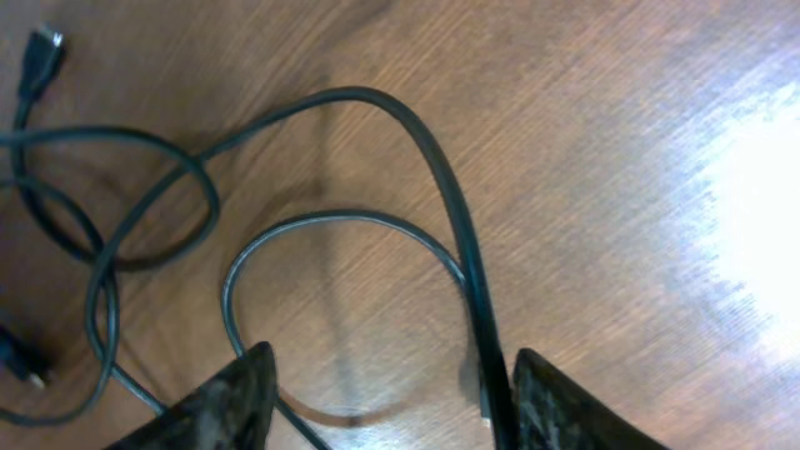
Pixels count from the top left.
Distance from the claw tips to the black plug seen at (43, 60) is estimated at 0.256 m.
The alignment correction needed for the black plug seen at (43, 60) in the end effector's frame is 0.190 m to the left and 0.061 m up.
